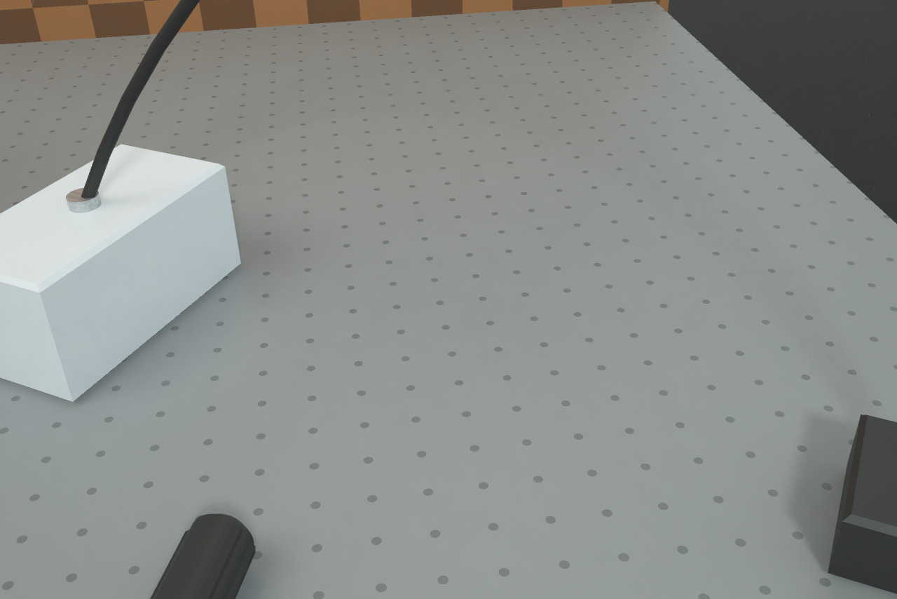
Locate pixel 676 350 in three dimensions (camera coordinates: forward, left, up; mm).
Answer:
(407, -96, -21)

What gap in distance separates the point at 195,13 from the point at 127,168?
374mm

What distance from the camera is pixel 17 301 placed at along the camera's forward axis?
1.198ft

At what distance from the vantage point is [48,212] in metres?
0.405

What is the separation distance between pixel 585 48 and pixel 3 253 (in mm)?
472

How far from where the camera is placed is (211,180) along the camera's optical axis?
1.427 feet

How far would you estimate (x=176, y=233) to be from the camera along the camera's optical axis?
42.1cm

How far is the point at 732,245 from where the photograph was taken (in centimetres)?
47.8

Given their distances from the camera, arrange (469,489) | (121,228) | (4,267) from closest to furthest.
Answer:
(469,489)
(4,267)
(121,228)

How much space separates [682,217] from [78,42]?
0.510 metres

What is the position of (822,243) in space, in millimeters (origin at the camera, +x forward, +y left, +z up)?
(477, -184, 28)

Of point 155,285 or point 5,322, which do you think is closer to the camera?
point 5,322

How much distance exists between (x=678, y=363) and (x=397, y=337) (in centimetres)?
11.9

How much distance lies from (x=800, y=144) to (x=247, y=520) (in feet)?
1.324

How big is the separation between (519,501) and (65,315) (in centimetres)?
18.6

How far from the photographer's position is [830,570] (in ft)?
0.996

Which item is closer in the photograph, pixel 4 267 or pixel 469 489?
pixel 469 489

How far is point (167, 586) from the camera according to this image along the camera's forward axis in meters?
0.281

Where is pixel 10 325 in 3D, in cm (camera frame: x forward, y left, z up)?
(37.5, 17.0, -1.0)

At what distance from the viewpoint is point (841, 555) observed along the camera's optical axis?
11.76 inches

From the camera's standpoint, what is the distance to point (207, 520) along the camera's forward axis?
0.991ft

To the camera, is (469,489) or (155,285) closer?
(469,489)

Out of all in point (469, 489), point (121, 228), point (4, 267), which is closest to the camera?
point (469, 489)
